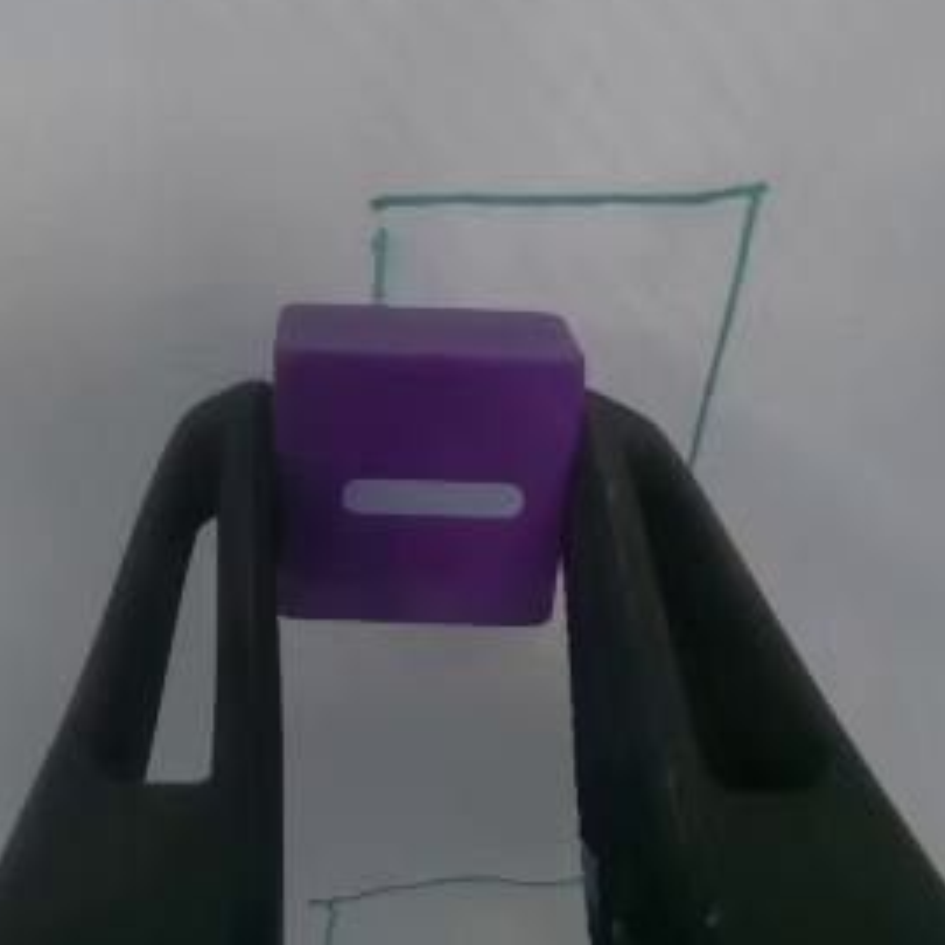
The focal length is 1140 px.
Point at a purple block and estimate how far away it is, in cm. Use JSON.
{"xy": [428, 393], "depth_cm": 10.9}
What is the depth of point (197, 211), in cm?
13.5
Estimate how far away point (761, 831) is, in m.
0.074
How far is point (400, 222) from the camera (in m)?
0.136
